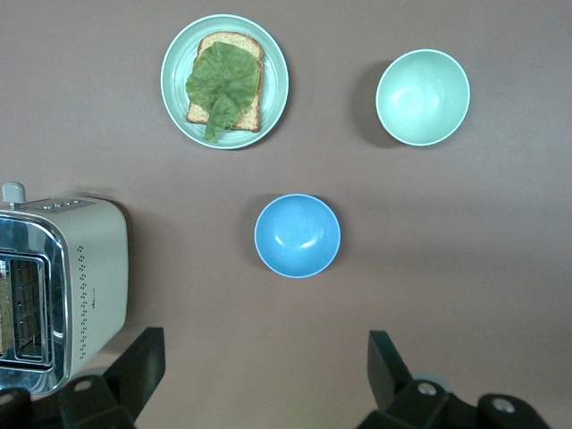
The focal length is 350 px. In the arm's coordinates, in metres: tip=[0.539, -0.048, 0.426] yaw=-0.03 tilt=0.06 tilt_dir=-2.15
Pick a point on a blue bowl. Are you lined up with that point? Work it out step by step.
Blue bowl: pixel (297, 230)
Spot straight below the gripper: (291, 219)
Gap right in the image: about 0.010 m
Gap up in the image: about -0.020 m
Image right, in the arm's axes = (cos(yaw), sin(yaw)) = (cos(-0.03), sin(-0.03)) = (1.000, -0.030)
Image up, in the arm's axes = (-sin(yaw), cos(yaw)) = (0.030, 1.000)
Move = gap right * image right + gap up * image up = 0.010 * (1.000, -0.030) + (-0.020) * (0.030, 1.000) = (0.009, -0.020) m
Goal = tip + move = (0.539, -0.048) + (0.009, -0.020) = (0.548, -0.068) m
Length of the move = sqrt(0.009^2 + (-0.020)^2) = 0.022 m
Lined up (within 0.02 m)? 0.022 >= 0.02, so no
